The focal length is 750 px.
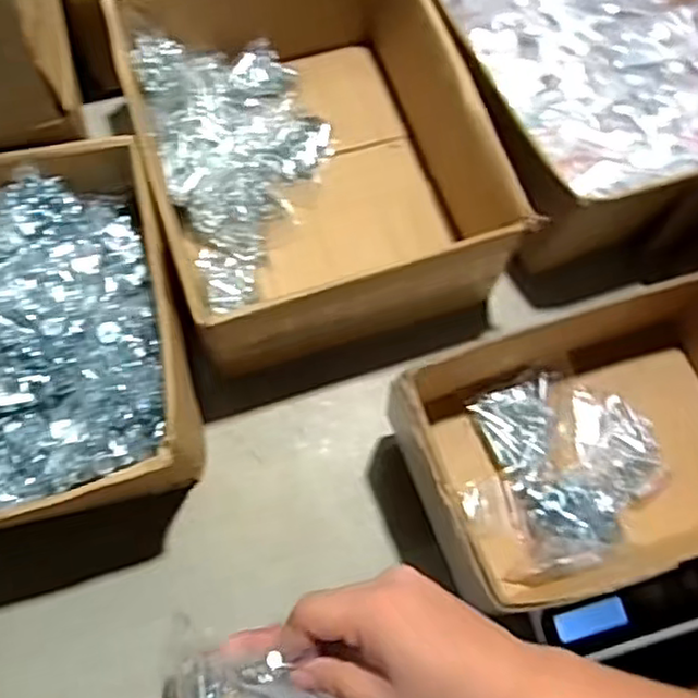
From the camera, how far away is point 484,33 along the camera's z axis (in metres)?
0.706

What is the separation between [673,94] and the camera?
0.683 m

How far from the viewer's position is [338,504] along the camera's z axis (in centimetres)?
60.4

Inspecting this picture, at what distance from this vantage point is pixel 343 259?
0.674m

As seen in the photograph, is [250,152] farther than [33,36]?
Yes

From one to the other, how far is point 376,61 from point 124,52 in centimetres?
25.9

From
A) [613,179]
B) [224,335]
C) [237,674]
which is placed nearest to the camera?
[237,674]

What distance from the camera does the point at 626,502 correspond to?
568 mm

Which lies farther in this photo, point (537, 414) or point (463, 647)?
point (537, 414)

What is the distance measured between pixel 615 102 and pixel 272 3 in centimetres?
32.4

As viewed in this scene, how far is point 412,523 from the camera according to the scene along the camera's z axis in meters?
0.577

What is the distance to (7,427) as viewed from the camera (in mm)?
513

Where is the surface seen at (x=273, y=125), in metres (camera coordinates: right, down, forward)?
(-0.072, -0.205, 0.690)

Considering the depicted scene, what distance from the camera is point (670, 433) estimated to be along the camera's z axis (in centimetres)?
59.6

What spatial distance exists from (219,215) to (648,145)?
0.376 m

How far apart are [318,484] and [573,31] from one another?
465 mm

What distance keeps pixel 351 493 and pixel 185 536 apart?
13.6 cm

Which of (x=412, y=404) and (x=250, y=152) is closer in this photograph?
(x=412, y=404)

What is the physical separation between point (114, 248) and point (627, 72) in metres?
0.474

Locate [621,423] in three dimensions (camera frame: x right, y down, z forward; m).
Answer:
(0.205, 0.057, 0.593)

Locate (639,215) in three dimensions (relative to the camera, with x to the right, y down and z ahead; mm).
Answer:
(226, -105, 612)

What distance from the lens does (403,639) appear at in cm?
34.5

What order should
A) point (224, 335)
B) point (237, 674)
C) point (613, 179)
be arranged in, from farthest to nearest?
point (613, 179), point (224, 335), point (237, 674)
